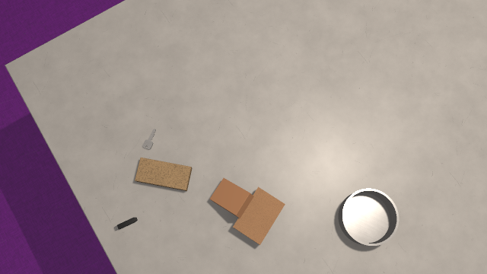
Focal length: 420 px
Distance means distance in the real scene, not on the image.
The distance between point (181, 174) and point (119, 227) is 16.0 cm.
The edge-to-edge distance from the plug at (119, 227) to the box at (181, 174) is 7.0 cm.
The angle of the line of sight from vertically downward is 14°.
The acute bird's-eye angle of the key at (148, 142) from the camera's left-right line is 68°.
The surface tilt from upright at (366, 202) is 90°.
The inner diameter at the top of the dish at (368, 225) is 10.1 cm.
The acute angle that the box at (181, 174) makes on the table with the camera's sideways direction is 11°.
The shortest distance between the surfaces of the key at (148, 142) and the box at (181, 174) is 2.1 cm.
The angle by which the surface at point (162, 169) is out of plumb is 90°.
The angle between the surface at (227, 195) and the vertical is 63°.
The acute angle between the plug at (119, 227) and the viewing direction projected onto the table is 64°.
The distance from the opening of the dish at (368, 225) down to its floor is 3.6 cm.
